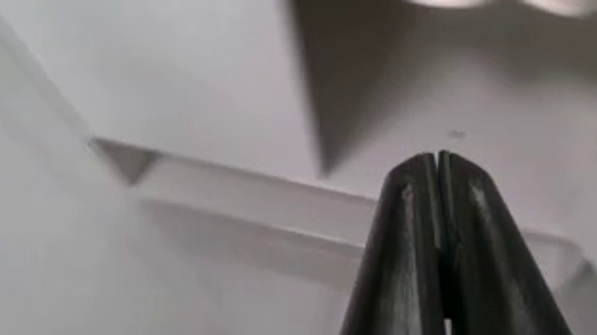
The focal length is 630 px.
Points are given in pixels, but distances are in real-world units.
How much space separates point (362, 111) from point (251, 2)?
0.906 ft

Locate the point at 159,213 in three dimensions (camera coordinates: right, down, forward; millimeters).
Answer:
(-197, 69, 950)

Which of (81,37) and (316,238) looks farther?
(316,238)

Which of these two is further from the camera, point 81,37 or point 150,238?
point 150,238

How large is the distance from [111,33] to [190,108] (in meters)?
0.106

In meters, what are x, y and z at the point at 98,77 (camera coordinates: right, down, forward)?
(-0.202, -0.092, 0.692)

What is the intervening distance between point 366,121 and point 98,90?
0.974 ft

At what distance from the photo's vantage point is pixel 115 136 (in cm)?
79.7

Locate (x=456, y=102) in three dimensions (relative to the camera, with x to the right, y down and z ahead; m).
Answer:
(0.189, -0.077, 0.727)

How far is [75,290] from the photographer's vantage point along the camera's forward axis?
919 millimetres

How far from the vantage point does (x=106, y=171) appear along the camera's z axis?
1000 millimetres

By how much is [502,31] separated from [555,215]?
0.829 ft

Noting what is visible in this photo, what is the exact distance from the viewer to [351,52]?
2.566 feet

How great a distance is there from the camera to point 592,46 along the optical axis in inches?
27.99

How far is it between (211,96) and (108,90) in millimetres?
131

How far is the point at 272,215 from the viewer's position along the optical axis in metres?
0.854

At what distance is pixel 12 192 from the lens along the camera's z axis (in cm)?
100.9

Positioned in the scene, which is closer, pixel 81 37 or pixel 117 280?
pixel 81 37

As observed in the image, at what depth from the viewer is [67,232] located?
3.158 feet

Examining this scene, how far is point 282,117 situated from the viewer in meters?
0.635

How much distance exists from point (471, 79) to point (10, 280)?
699mm
